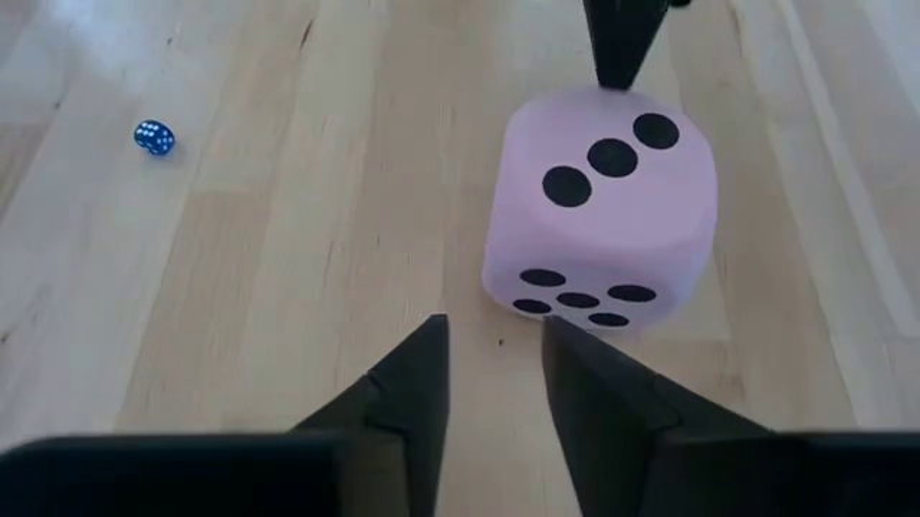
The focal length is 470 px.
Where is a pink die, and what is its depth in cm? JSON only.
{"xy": [601, 230], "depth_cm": 15.7}
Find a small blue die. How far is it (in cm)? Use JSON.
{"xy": [154, 137], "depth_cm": 25.3}
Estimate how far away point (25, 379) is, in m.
0.211
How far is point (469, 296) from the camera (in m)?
0.231
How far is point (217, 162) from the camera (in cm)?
26.2
